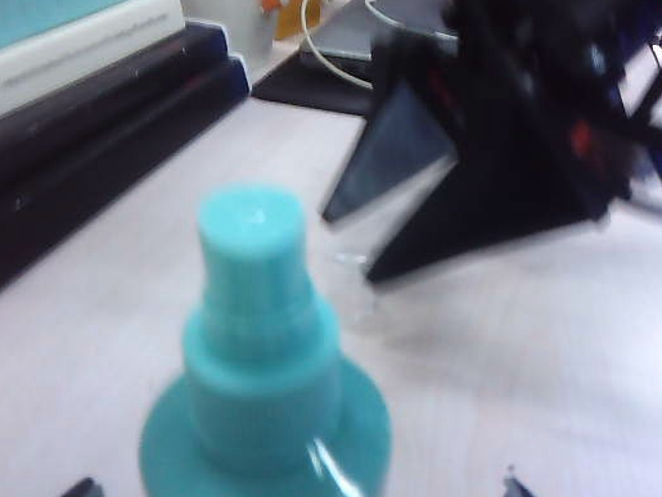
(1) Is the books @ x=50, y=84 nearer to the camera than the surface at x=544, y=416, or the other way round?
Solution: the surface at x=544, y=416
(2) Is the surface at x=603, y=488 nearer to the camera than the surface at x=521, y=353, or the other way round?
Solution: the surface at x=603, y=488
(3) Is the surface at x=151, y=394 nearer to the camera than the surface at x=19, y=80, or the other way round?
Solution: the surface at x=151, y=394
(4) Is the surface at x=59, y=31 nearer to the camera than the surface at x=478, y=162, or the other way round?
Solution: the surface at x=478, y=162
